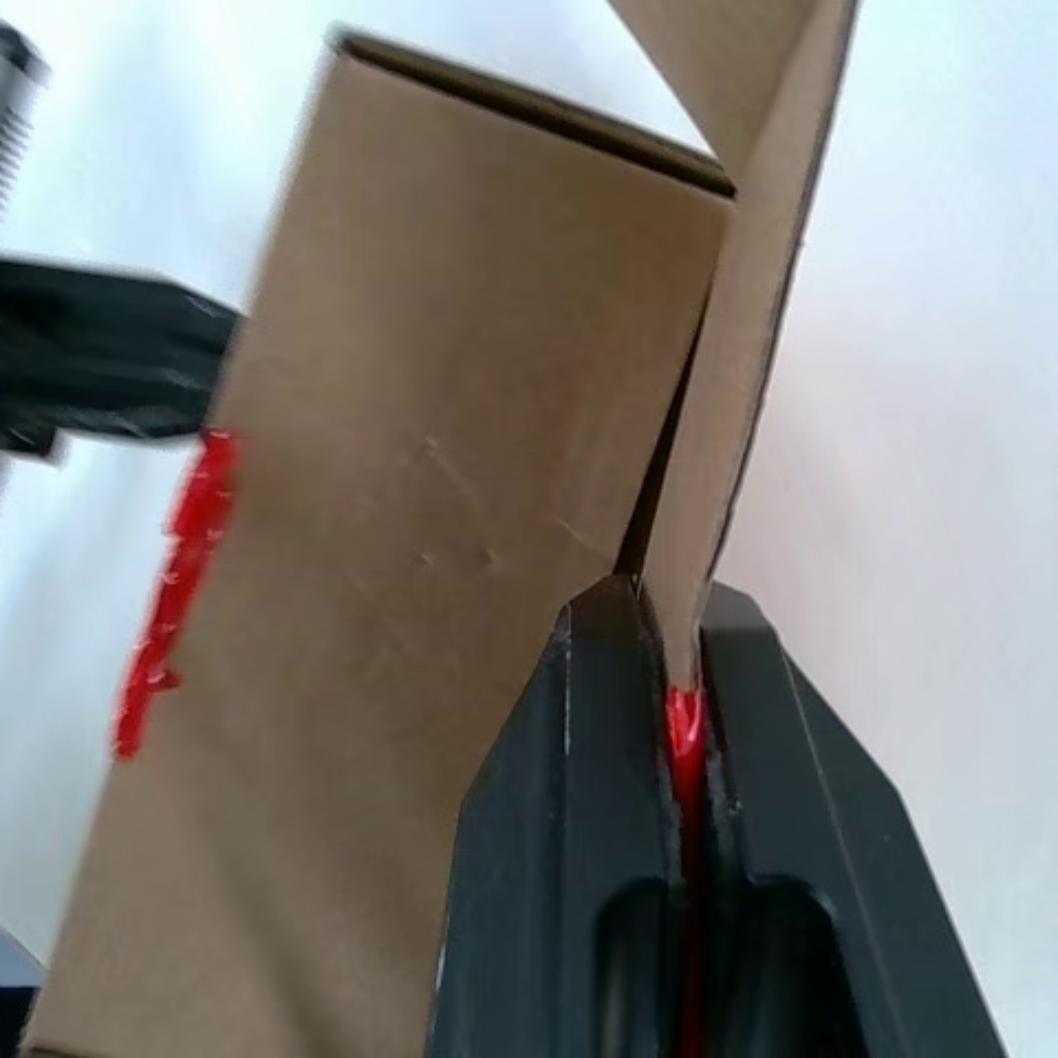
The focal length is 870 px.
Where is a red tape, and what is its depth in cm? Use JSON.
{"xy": [206, 505], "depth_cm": 11.2}
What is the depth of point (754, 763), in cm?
6.2
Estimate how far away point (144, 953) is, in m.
0.110
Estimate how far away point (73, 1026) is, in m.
0.111
